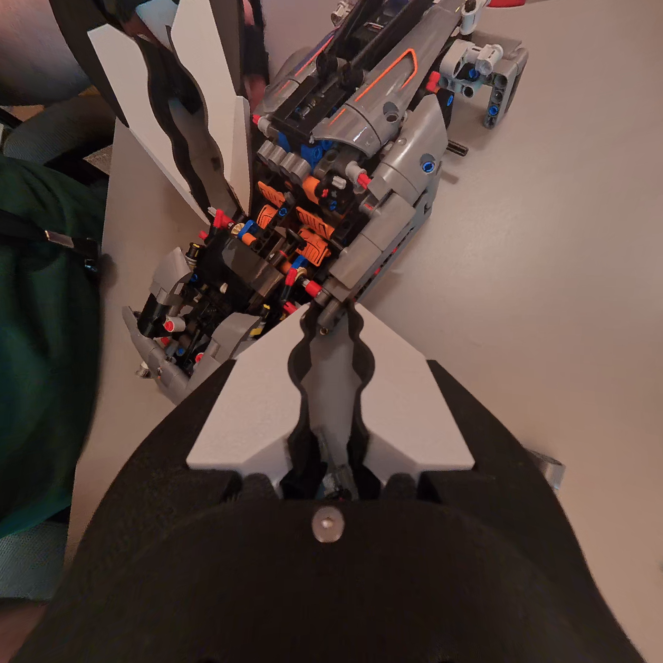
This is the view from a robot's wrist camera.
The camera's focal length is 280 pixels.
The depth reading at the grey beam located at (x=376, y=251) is 0.135 meters.
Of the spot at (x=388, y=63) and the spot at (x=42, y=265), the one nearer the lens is the spot at (x=388, y=63).
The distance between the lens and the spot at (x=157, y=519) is 0.053 meters.
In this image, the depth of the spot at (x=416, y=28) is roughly 0.132 meters.
